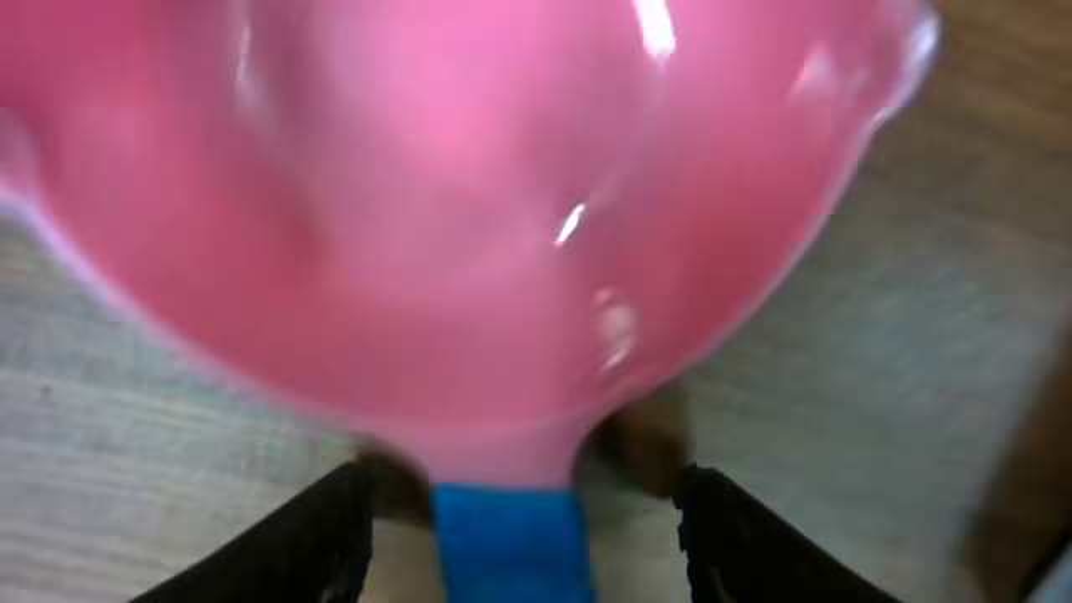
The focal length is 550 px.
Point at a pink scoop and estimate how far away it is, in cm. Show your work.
Position in the image: (453, 208)
Edges: (51, 242), (808, 242)
Apparent size = 808 - 51 = 757 px
Real size ≈ 11.4 cm
Distance = focal length × real size / apparent size = 550 × 11.4 / 757 = 8.3 cm
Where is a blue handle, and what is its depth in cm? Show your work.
Position in the image: (511, 535)
Edges: (439, 543), (587, 543)
Apparent size = 587 - 439 = 148 px
Real size ≈ 2.4 cm
Distance = focal length × real size / apparent size = 550 × 2.4 / 148 = 8.9 cm
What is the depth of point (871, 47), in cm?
7.8
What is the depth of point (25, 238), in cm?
8.2
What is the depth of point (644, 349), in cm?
8.8
